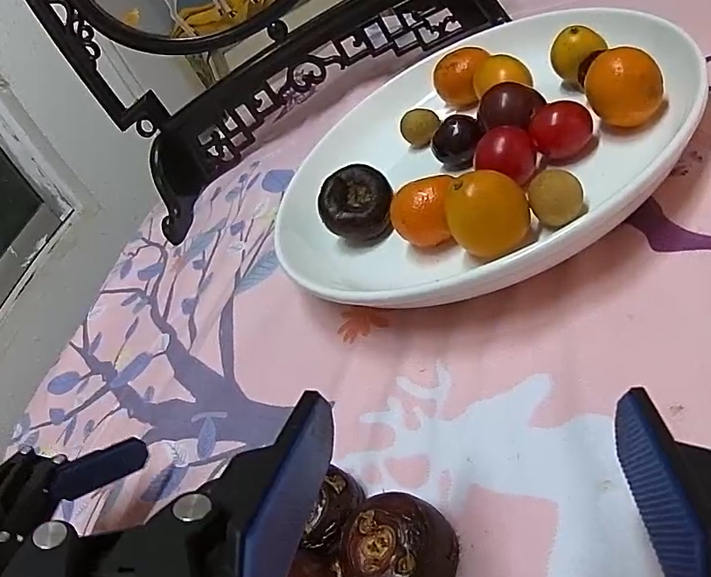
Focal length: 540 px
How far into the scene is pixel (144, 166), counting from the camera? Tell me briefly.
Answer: 141.9 centimeters.
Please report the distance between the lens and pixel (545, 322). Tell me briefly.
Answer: 20.2 centimeters or so.
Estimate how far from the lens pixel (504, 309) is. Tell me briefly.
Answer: Somewhere near 21.9 centimeters.
